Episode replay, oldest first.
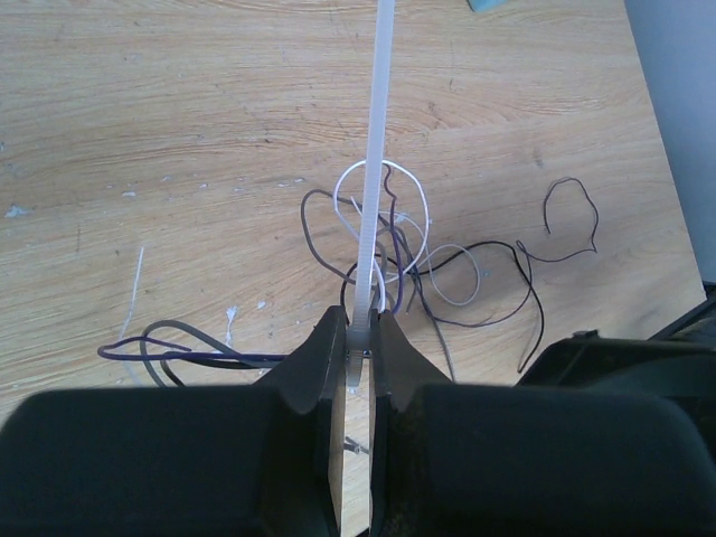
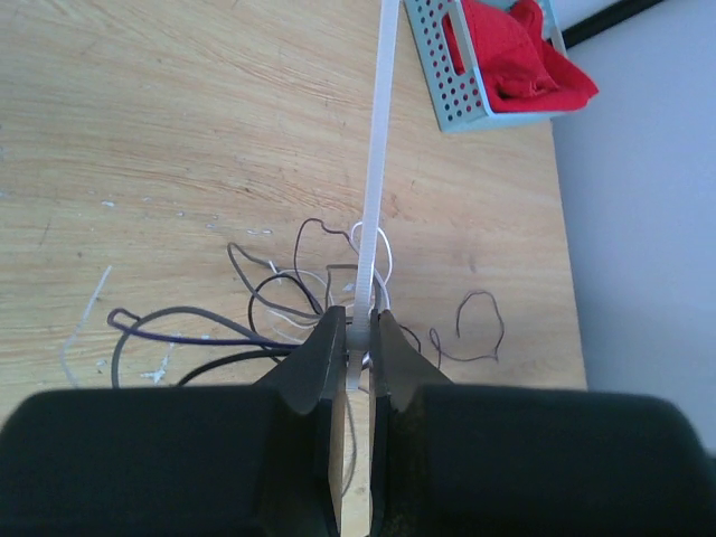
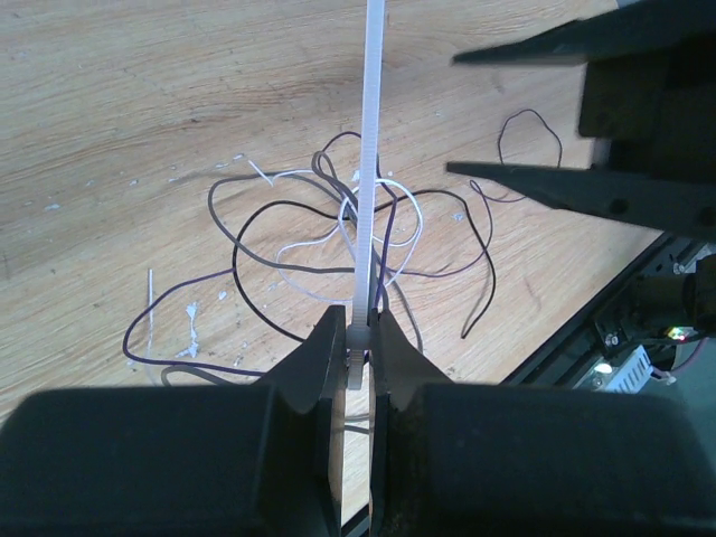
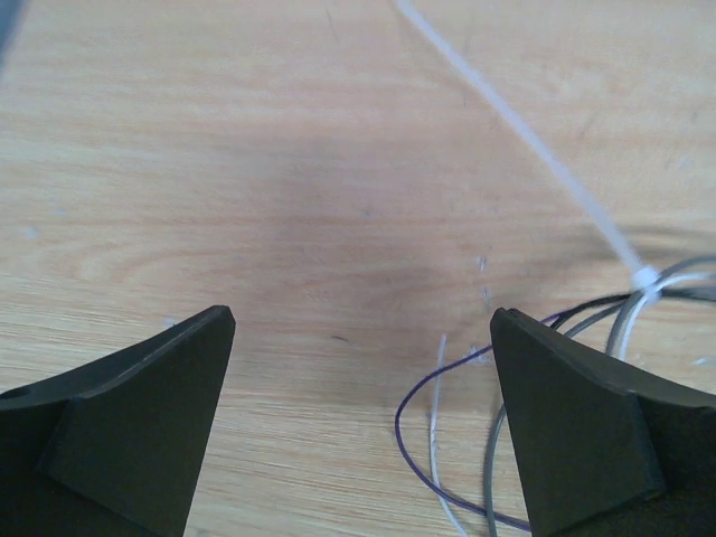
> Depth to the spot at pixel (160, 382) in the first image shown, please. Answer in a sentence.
I'd estimate 12.1 inches.
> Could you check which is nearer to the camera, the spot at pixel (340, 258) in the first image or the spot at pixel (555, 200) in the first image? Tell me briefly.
the spot at pixel (340, 258) in the first image
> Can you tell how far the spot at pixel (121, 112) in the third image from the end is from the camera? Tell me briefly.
13.2 inches.
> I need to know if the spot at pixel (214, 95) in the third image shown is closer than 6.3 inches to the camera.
no
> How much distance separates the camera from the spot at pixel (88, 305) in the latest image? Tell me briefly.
8.5 inches.
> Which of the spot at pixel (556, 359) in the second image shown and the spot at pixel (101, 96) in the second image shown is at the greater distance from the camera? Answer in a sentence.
The spot at pixel (556, 359) in the second image shown is deeper.
